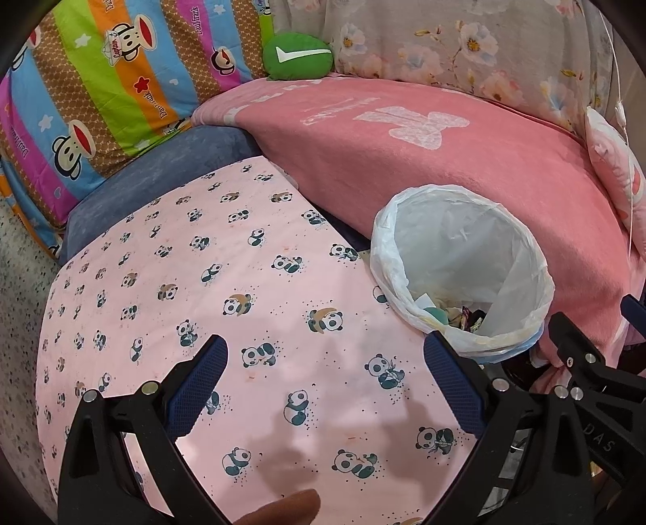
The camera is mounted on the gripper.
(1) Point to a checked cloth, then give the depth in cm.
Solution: I can't answer that: there isn't a checked cloth in the photo.
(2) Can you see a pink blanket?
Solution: yes
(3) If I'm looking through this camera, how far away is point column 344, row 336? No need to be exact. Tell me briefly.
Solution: 23 cm from the camera.
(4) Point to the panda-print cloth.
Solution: column 210, row 291
